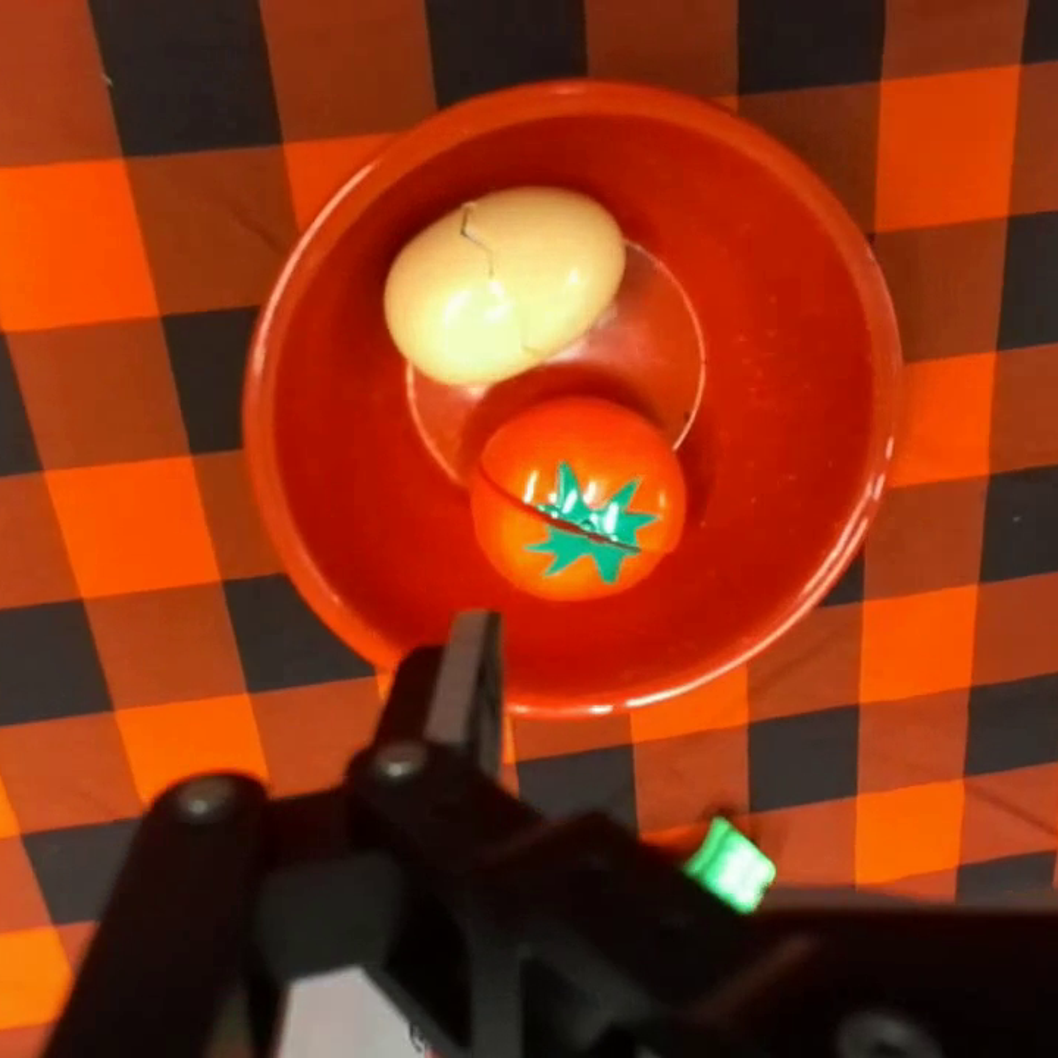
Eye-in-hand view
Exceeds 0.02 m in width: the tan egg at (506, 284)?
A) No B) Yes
B
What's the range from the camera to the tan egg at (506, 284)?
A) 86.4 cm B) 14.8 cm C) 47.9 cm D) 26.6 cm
D
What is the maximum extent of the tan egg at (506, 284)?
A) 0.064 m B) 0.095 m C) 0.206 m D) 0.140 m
A
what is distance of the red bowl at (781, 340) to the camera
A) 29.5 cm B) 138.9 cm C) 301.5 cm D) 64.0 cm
A
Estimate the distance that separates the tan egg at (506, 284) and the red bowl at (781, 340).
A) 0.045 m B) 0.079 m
B
